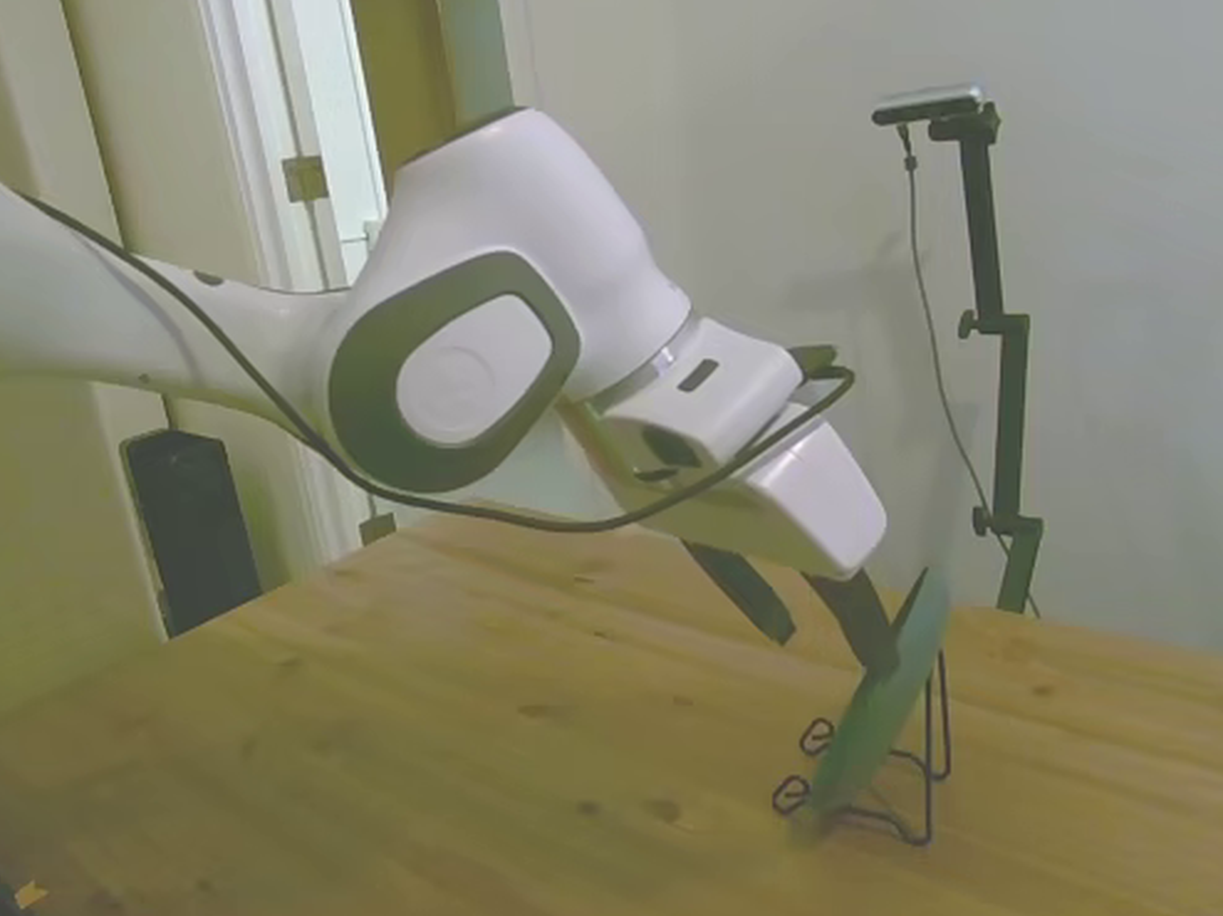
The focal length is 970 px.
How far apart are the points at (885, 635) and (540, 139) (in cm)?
30.6
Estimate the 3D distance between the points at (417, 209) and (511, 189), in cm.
4.1
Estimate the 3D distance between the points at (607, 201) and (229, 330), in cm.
19.5
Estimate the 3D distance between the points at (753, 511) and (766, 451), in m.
0.05
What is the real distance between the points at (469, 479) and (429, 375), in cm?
5.2
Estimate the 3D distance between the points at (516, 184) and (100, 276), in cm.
19.2
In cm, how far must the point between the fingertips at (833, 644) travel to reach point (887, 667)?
4.8
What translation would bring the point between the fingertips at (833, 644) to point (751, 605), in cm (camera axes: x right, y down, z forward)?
-4.4, -1.8, 2.2
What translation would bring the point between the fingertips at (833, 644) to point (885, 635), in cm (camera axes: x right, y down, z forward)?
1.6, -1.8, -4.9
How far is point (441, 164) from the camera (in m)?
0.42
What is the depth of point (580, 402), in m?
0.46
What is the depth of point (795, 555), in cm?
45.7
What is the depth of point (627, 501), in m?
0.58
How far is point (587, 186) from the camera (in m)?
0.44
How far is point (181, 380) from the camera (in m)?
0.46
